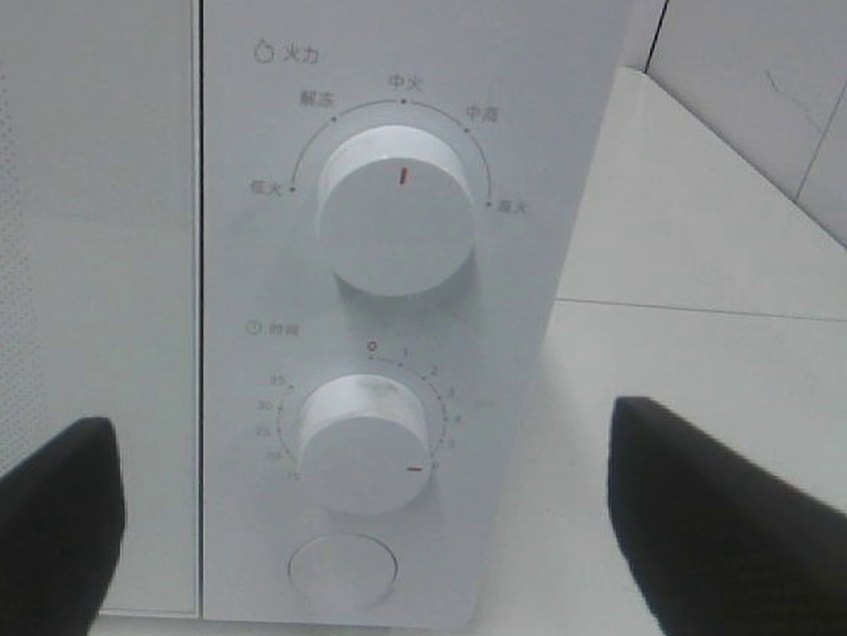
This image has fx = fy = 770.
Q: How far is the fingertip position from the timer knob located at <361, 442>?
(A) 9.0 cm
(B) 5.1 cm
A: A
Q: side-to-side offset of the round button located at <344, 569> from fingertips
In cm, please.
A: 0.6 cm to the left
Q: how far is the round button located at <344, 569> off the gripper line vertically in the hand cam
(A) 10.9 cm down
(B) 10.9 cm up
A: A
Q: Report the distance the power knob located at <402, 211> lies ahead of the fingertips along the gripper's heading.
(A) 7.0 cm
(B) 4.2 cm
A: A
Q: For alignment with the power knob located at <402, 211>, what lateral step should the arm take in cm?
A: 0.7 cm to the right
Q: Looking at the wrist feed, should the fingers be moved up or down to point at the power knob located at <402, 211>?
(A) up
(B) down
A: A
